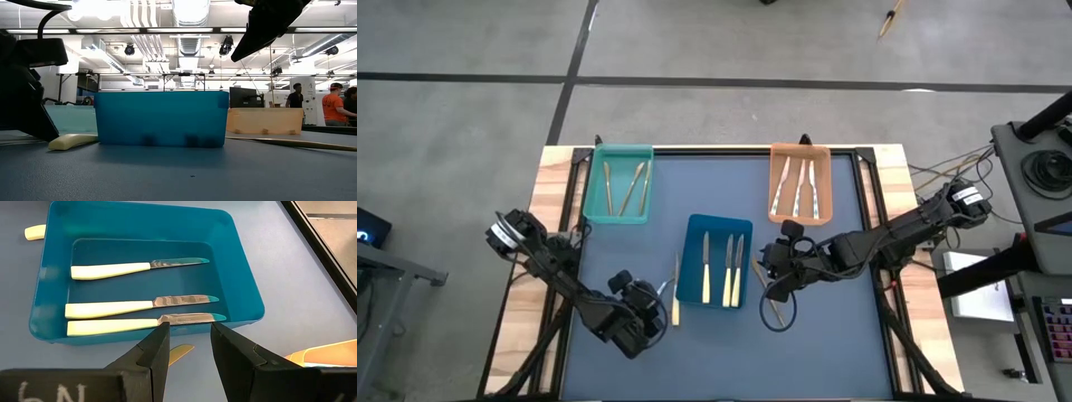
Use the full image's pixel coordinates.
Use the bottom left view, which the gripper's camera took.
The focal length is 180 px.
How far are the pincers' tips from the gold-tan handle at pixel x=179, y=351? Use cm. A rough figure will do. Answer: 15 centimetres
